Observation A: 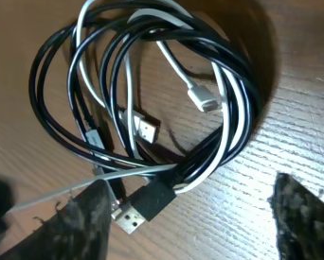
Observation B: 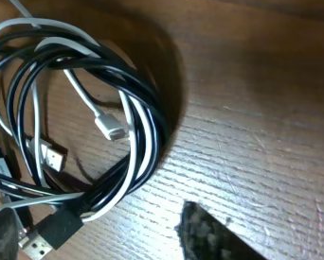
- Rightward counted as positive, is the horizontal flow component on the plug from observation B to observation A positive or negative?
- Positive
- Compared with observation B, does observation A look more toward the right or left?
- Left
